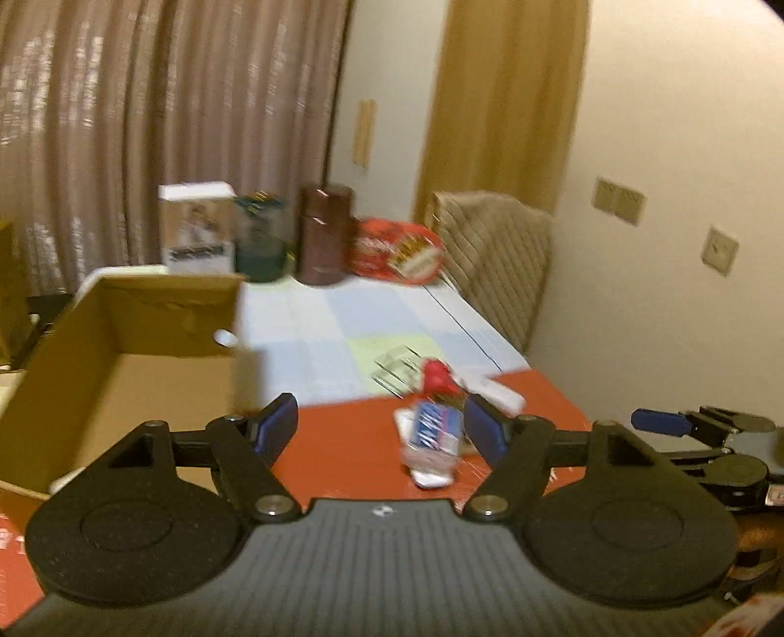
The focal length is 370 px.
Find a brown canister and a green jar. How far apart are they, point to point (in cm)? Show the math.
Brown canister: pixel (324, 235), depth ≈ 68.3 cm
Green jar: pixel (259, 245), depth ≈ 66.1 cm
Difference in the image plane ≈ 12.4 cm
Depth difference = 68.3 − 66.1 = 2.2 cm
Total distance = √(difference in the image plane² + depth difference²) = √(12.4² + 2.2²) = 12.6 cm
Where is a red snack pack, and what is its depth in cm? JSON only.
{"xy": [396, 250], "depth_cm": 76.7}
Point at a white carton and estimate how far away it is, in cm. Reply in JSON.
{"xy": [196, 230], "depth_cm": 57.8}
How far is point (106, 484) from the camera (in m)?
0.054
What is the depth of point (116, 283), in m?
0.387
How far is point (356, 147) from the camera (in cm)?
113.4
